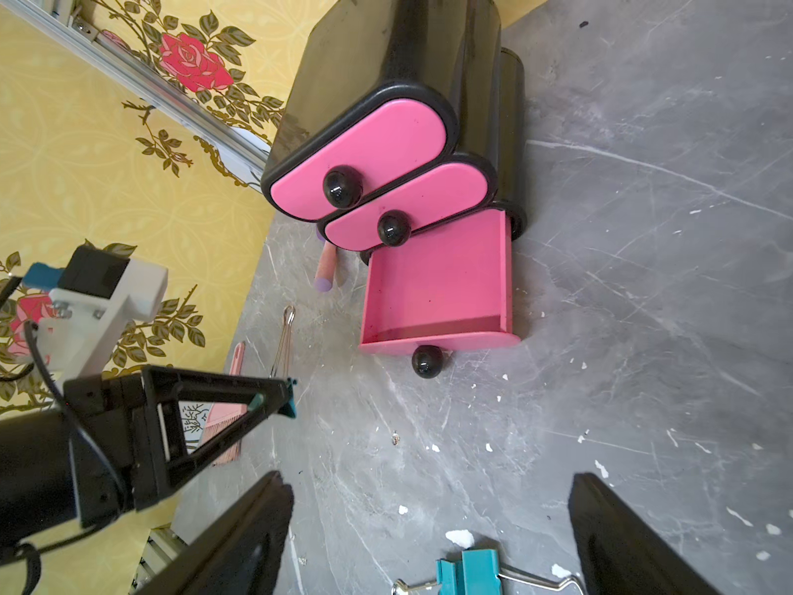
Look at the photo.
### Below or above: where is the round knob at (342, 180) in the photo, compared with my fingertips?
above

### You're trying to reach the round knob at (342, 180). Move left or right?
left

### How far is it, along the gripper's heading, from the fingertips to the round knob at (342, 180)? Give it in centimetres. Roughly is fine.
20 cm

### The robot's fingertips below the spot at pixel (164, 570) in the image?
no

